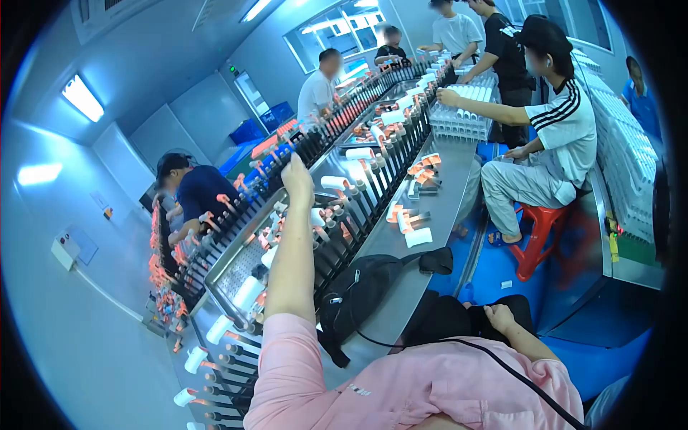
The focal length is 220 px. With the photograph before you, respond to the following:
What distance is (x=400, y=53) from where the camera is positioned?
1.876 m

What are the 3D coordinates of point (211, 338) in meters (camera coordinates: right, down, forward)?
(-0.270, 0.279, 0.367)

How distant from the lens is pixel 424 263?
535 millimetres

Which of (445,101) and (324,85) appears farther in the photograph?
(324,85)

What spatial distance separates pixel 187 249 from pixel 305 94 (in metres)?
1.518

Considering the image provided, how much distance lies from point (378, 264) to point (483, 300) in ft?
2.952

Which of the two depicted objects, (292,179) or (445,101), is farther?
(445,101)

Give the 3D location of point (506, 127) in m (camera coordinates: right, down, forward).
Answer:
(1.174, -0.569, 1.079)

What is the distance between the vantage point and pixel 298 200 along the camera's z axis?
1.370 feet

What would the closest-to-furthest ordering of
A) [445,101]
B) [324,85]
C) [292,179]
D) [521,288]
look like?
[292,179] < [445,101] < [521,288] < [324,85]

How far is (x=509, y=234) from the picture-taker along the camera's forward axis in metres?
0.931

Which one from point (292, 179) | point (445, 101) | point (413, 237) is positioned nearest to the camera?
point (292, 179)

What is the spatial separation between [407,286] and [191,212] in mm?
1174

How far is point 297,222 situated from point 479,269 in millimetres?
1286

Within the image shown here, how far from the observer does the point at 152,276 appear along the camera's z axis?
0.756 m

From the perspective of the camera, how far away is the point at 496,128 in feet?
4.814

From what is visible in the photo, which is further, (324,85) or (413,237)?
(324,85)

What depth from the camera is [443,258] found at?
53.4cm

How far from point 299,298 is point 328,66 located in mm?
1894

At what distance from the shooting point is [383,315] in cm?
51.1

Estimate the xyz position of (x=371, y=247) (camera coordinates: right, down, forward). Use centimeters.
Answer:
(11.7, 11.3, 68.2)

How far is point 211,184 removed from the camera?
1.073 metres

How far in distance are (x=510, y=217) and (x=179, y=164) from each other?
2.418 m
